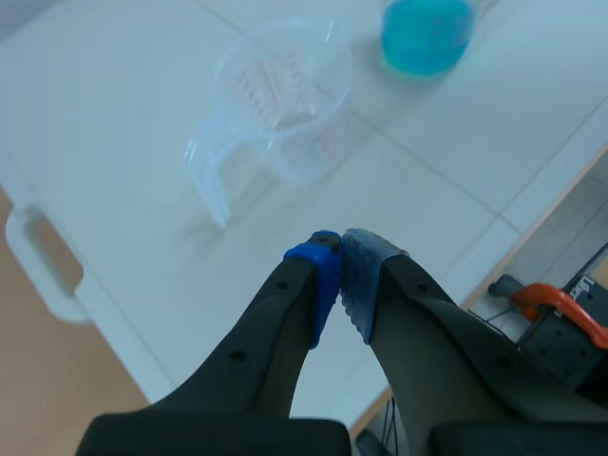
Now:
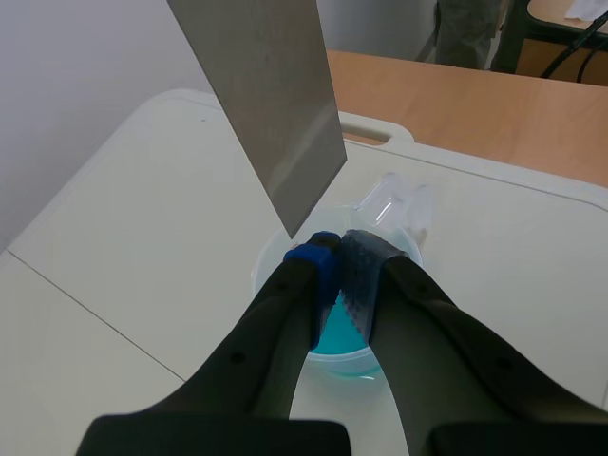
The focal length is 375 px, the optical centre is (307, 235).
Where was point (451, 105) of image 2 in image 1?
out of view
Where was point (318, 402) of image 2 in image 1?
[382, 90]
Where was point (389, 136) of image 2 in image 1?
out of view
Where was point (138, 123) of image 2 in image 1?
out of view
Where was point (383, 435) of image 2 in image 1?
[426, 115]
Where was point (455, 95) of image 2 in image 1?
out of view
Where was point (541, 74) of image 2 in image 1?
out of view
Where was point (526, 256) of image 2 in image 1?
[578, 26]
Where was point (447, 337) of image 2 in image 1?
on the gripper
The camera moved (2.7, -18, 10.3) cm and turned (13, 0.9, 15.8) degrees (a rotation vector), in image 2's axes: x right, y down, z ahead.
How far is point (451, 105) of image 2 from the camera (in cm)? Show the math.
Match in image 1: out of view, so can't triangulate
Depth by eye ≈ 65.1 cm
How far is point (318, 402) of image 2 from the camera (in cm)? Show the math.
Match in image 1: (382, 90)
Lens distortion: small
Corrected for the turn = (382, 90) rotated by (-13, -0.9, -15.8) degrees = (343, 168)
Disparity in y = 168 − 402 = -234 px
Pixels from centre = 168 − 235 = -67 px
Depth = (focal length × move down − pixels from centre × move ahead) ÷ disparity = (375 × (-18) − (-67) × 10.3) ÷ (-234) = (-6750 − (-690.1)) ÷ (-234) = -6059.9 ÷ (-234) = 25.9 cm
